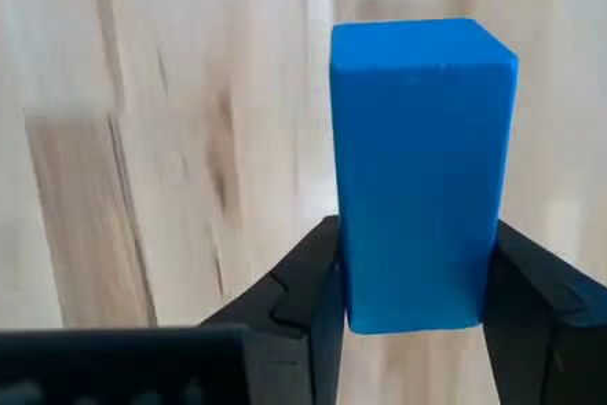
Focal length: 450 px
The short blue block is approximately 3 cm in width.
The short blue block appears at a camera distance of 7 cm.
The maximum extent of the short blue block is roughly 6 cm.
